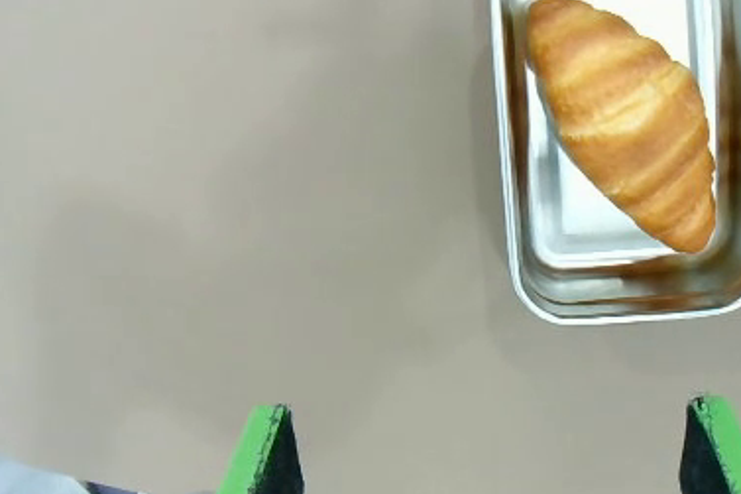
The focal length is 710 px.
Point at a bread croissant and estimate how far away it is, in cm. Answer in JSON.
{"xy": [627, 105], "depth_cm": 30.8}
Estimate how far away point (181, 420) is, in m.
0.42
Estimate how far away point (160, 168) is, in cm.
37.6
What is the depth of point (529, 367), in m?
0.40
